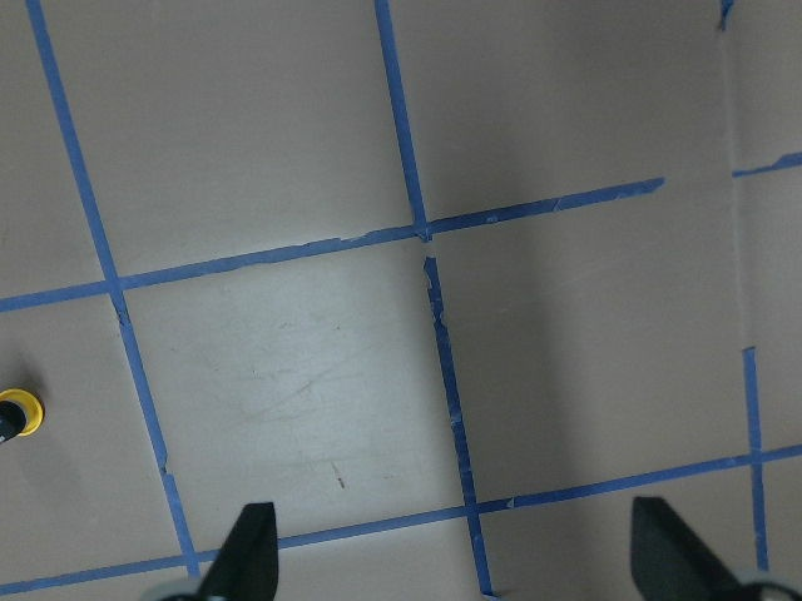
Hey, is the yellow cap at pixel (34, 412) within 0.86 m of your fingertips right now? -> Yep.
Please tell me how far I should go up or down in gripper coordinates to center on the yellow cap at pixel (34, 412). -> 0.061 m down.
